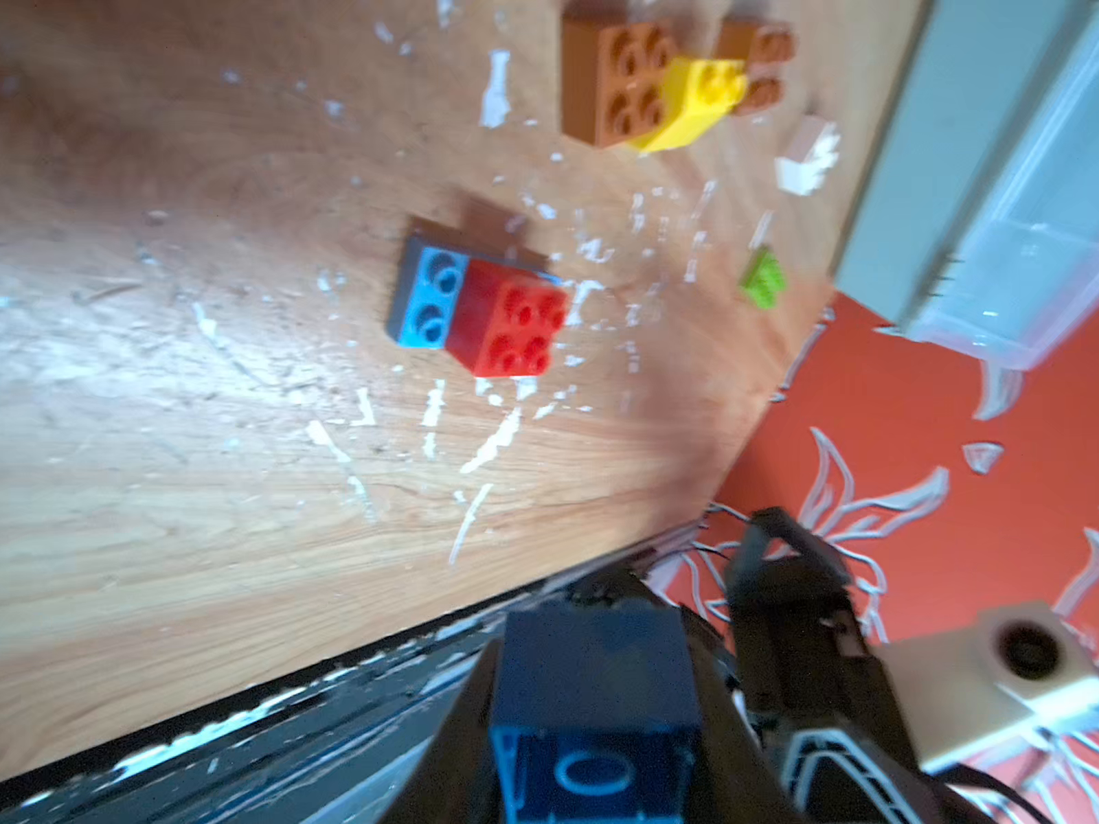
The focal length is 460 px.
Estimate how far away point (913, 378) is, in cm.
64.1
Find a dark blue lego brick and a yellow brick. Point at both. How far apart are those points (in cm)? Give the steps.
Dark blue lego brick: pixel (597, 708), depth ≈ 6.8 cm
Yellow brick: pixel (702, 84), depth ≈ 16.5 cm
Gap in the image plane ≈ 15.3 cm
Depth gap = 16.5 - 6.8 = 9.7 cm
Total distance = √(gap in the image plane² + depth gap²) = √(15.3² + 9.7²) = 18.1 cm
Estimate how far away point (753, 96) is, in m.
0.208
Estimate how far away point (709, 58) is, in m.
0.205
